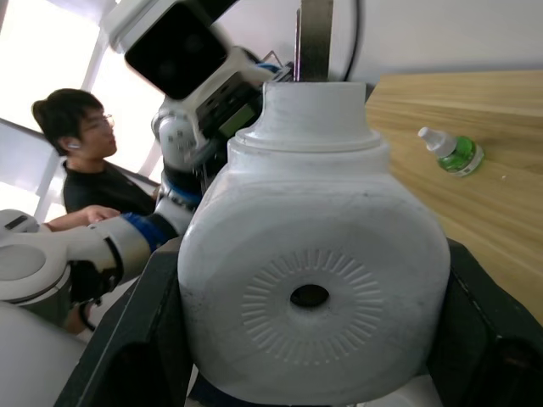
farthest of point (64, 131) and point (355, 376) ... Point (64, 131).
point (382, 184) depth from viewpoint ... 6.5 cm.
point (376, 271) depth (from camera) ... 6.7 cm.
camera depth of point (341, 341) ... 7.3 cm.
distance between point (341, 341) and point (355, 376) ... 1.0 cm.
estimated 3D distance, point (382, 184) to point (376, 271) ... 1.8 cm.
